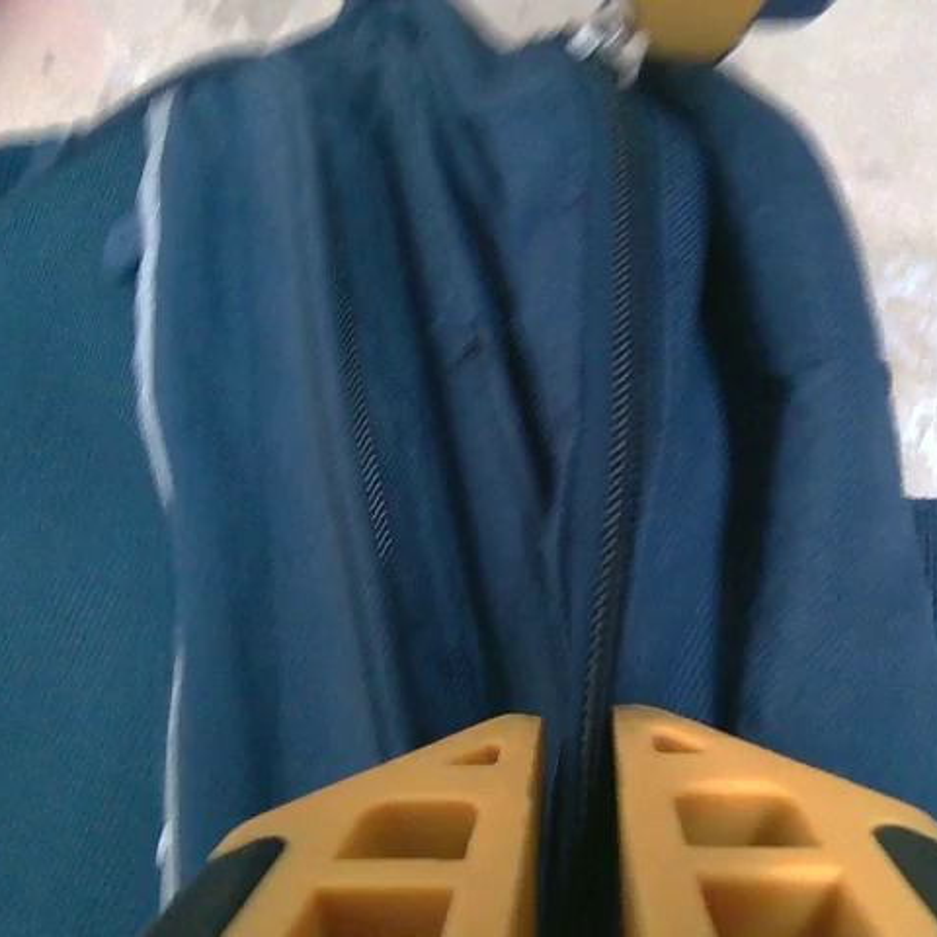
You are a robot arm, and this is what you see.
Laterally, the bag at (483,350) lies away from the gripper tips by 0.015 meters to the left.
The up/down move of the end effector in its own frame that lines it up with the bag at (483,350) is 0.032 meters up.
